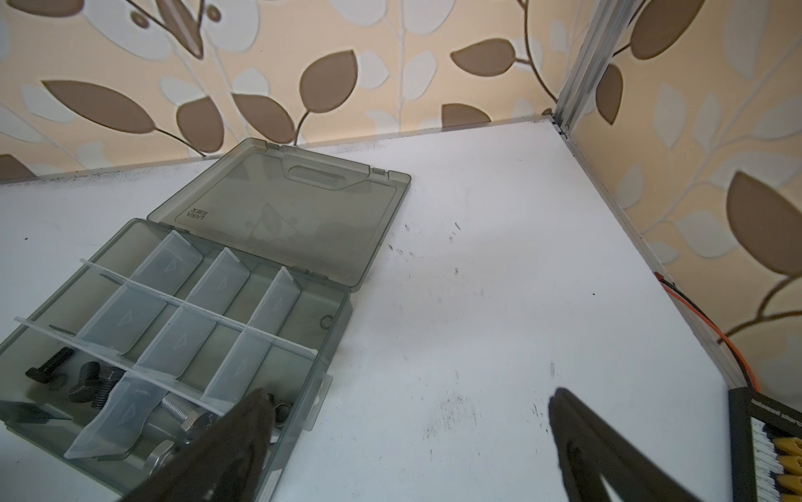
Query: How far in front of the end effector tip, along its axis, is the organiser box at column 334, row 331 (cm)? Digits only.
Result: 15.2
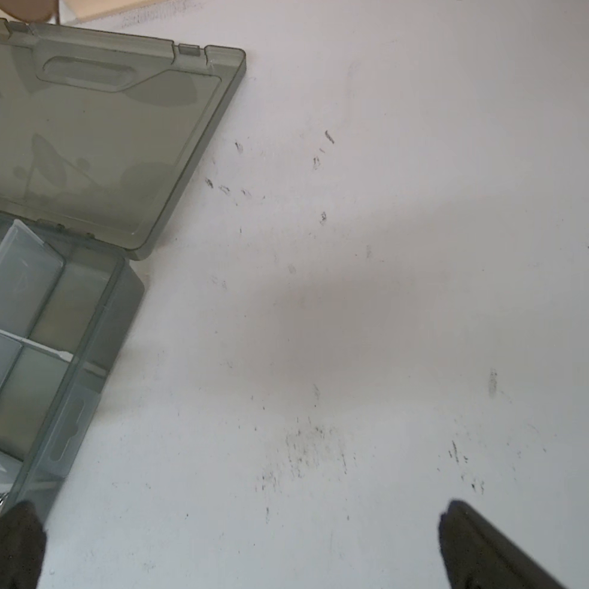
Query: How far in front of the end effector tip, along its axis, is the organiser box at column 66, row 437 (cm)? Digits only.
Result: 11.1
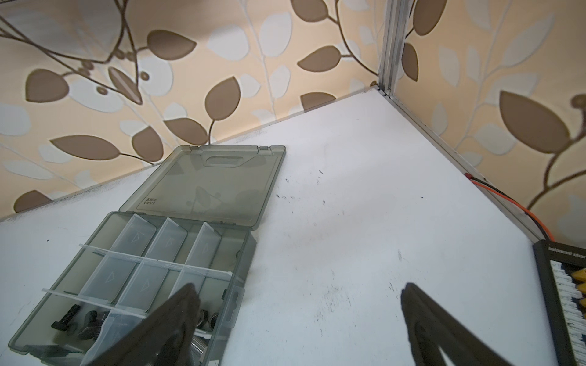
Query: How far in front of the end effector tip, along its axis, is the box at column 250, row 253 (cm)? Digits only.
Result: 18.0
